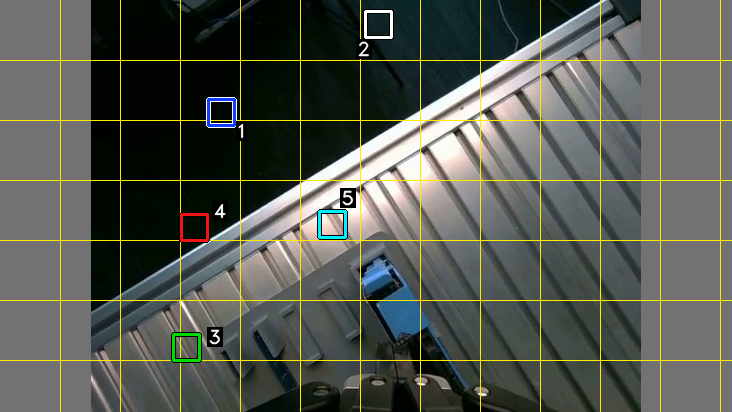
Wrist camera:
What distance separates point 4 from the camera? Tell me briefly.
Maybe 1135 mm.
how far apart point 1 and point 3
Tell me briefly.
About 998 mm.
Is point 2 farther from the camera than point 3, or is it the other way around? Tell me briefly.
Point 2 is further.
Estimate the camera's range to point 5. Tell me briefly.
The camera is 354 mm from point 5.
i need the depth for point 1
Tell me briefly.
Roughly 1164 mm from the viewpoint.
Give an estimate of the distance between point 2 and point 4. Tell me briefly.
About 942 mm.
